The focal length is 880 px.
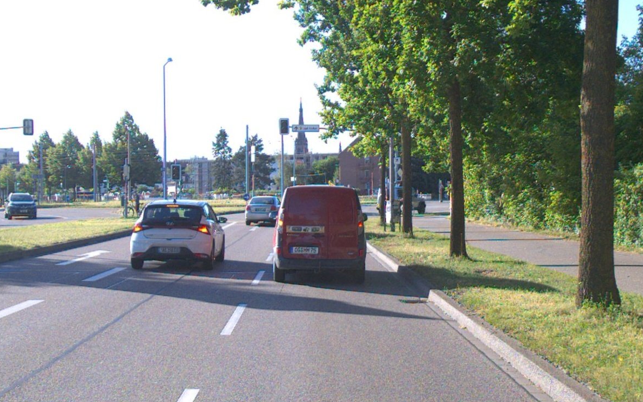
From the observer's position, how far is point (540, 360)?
26.2ft

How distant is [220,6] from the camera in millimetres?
13090

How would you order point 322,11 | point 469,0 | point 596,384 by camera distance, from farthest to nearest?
point 322,11
point 469,0
point 596,384

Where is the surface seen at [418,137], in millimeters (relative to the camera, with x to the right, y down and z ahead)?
(3591, -2264, 32669)

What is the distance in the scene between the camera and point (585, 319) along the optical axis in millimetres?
10144

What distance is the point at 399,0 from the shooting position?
1825 cm

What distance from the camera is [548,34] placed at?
59.3ft

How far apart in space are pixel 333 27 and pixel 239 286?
58.8 feet

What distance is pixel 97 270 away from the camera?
1868cm

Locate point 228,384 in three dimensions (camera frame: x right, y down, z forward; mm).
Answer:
(-798, 1496, 7572)

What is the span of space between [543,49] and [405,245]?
33.4ft

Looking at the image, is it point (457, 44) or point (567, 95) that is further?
point (457, 44)

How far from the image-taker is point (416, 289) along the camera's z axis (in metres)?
15.8

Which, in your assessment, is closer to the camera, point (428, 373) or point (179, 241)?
point (428, 373)

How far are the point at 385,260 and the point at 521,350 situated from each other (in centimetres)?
1449

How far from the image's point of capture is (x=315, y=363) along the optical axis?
8.50 m

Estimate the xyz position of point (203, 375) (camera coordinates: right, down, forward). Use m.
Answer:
(-1.05, 1.48, 7.88)

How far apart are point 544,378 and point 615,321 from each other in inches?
104

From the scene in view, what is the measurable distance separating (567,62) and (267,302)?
852 cm

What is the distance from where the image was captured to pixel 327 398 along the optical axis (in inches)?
275

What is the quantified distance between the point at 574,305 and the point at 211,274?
910cm

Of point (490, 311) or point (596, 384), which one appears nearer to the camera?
point (596, 384)

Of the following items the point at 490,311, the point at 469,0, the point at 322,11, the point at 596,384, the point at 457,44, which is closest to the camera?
the point at 596,384
